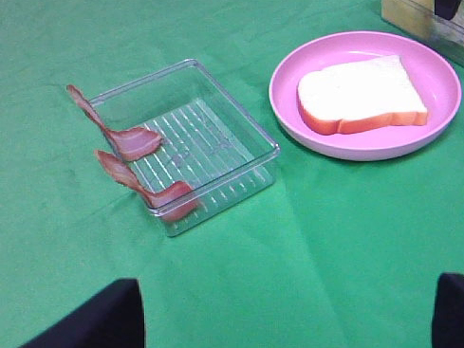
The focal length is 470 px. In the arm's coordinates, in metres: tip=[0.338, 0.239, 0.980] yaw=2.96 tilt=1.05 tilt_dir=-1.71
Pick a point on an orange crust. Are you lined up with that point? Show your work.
Orange crust: at (399, 119)
Spot straight below the gripper: below the image
Offset right in the image ≈ 0.111 m
Offset up in the image ≈ 0.325 m
Image right, in the arm's axes = (cos(yaw), sin(yaw)) = (cos(2.96), sin(2.96)) = (-0.984, 0.181)
Image up, in the arm's axes = (-sin(yaw), cos(yaw)) = (-0.181, -0.984)
Move = offset right × image right + offset up × image up = 0.111 × (-0.984, 0.181) + 0.325 × (-0.181, -0.984) = (-0.168, -0.300) m
Goal = tip + move = (0.338, 0.239) + (-0.168, -0.300) = (0.170, -0.061) m
Length of the move = √((-0.168)² + (-0.300)²) = 0.344 m
Lined up (within 0.02 m)? 0.344 ≥ 0.02, so no
